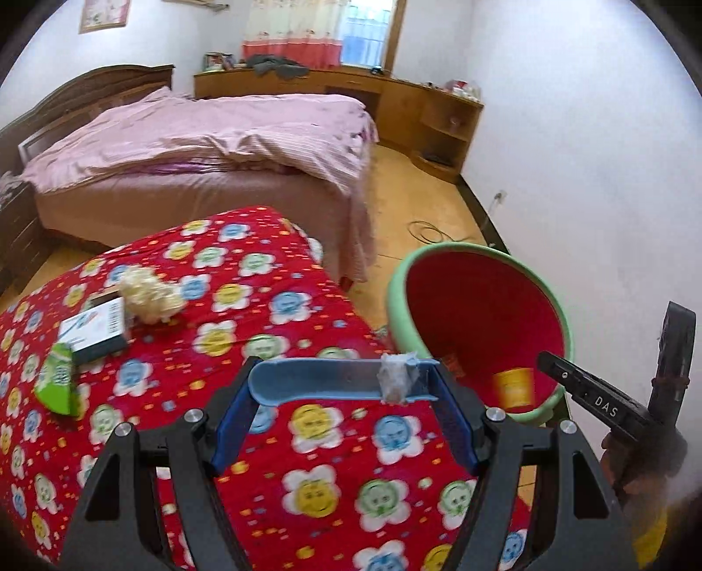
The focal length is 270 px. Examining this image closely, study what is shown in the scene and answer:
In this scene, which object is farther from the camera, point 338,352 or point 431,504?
point 338,352

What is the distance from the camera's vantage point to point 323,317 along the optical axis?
9.33 inches

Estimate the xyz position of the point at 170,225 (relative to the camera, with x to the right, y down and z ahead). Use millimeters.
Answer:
(-602, -222, 758)

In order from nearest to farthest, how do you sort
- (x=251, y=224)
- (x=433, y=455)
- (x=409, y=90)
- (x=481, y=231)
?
(x=433, y=455)
(x=251, y=224)
(x=481, y=231)
(x=409, y=90)

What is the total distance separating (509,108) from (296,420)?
1999mm

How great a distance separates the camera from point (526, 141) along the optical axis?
3.618 feet

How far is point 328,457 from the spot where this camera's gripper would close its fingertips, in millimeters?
83

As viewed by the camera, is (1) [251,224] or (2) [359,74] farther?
(2) [359,74]

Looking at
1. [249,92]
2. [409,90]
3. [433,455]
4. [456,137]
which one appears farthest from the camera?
[249,92]

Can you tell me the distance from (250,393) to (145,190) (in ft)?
3.090

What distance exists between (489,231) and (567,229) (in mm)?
690

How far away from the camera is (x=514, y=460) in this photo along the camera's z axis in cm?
5.0

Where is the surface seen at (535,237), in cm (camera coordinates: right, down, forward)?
(89.8, -25.2, 105.1)

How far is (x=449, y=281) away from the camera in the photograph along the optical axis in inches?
14.12

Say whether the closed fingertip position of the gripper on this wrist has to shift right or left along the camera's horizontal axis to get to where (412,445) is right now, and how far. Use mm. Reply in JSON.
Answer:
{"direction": "right", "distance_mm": 47}

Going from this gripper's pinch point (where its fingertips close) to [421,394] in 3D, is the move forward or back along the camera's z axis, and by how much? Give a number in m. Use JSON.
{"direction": "back", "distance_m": 0.025}

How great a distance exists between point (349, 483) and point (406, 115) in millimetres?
2924

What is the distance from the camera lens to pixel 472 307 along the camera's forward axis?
1.262 feet

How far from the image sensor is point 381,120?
2.435m

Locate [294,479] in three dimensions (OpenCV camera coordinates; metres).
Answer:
(-0.035, 0.123, 0.142)

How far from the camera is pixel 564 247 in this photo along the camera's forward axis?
839 millimetres

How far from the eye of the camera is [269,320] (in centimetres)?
22.9

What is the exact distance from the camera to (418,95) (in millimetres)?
2086

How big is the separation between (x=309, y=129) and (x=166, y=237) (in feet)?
1.911

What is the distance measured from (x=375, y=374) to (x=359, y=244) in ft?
2.296

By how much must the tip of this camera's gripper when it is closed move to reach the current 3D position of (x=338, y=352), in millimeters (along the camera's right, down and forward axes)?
(-7, 15, 85)

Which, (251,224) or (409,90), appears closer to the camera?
(251,224)
